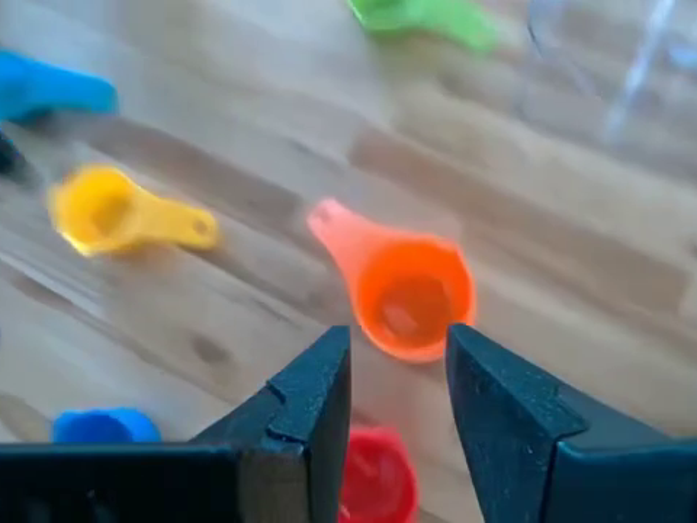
1. What's the range from the camera to the spot at [151, 204]? Answer in a sentence.
The depth is 39.0 centimeters.
2. Estimate the true distance between the spot at [413, 143] and the spot at [603, 254]. Tell me briefly.
Approximately 17.8 centimeters.
3. Depth of the spot at [603, 254] from the viewer? Tell me briefly.
Maybe 36.5 centimeters.
4. Taking 50 centimeters as the threshold, is the spot at [638, 199] beyond it from the camera? Yes or no?
No.
5. how about the spot at [440, 449], is it farther than 50 centimeters from the camera
Yes or no?
No.
6. need distance the spot at [638, 199] to the spot at [420, 212]
Tell me briefly.
17.2 centimeters or so.
